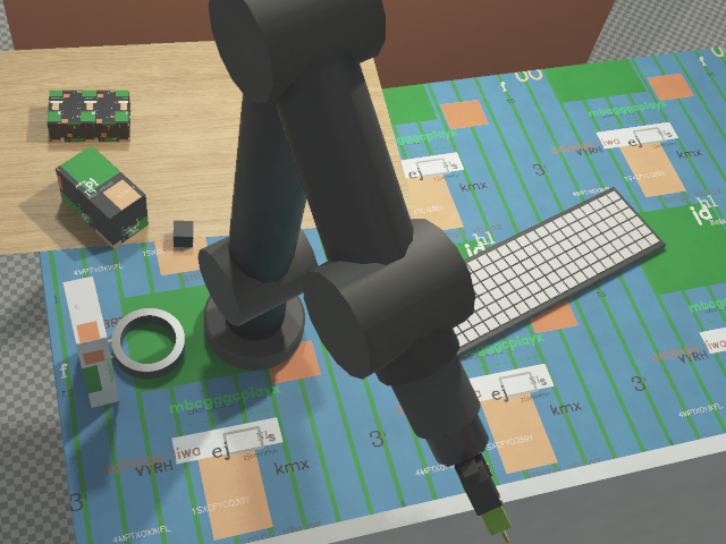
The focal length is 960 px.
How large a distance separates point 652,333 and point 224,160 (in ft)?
2.344

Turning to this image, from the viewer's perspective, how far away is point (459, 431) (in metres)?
0.897

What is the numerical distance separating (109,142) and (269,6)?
795mm

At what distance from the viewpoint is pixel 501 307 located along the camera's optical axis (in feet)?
4.675

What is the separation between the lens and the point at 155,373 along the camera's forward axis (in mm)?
1295

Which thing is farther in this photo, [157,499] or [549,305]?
[549,305]

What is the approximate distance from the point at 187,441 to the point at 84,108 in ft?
1.856

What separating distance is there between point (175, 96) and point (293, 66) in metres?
0.820

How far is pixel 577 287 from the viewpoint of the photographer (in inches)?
57.74

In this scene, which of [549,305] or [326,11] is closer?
[326,11]

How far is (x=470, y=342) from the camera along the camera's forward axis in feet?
4.556

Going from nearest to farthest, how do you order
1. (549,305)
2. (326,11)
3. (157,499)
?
(326,11), (157,499), (549,305)

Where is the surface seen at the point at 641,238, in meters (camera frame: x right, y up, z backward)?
(0.441, 0.053, -1.534)

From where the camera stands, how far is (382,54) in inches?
82.87

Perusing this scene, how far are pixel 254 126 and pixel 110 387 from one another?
0.479m

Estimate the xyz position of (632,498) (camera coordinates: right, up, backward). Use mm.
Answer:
(341, -287, -1226)

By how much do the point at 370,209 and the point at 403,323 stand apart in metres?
0.104

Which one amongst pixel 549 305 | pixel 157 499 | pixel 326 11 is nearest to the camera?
pixel 326 11

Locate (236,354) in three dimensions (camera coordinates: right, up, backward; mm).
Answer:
(-173, -112, -1305)

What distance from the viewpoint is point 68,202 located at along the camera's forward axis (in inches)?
56.18

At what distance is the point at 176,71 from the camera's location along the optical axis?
1611 millimetres

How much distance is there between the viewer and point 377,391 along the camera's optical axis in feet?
4.404
